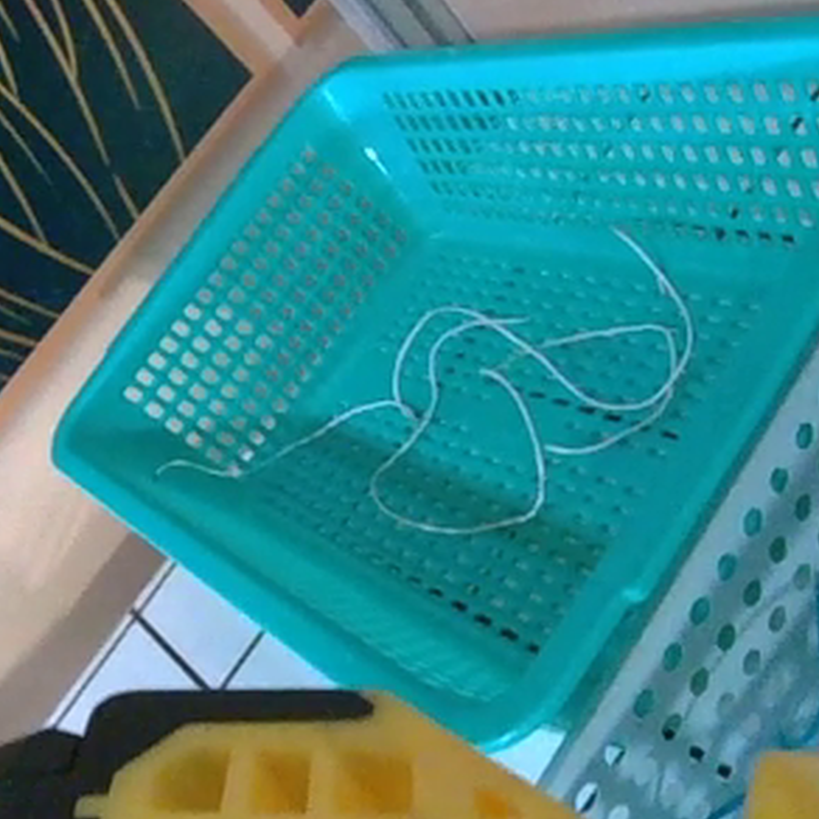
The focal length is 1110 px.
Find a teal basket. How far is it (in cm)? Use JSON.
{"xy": [251, 385], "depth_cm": 59.6}
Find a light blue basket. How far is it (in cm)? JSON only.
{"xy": [814, 542], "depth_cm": 32.6}
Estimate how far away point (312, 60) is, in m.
0.675
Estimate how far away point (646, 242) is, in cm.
48.9
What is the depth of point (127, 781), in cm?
14.1
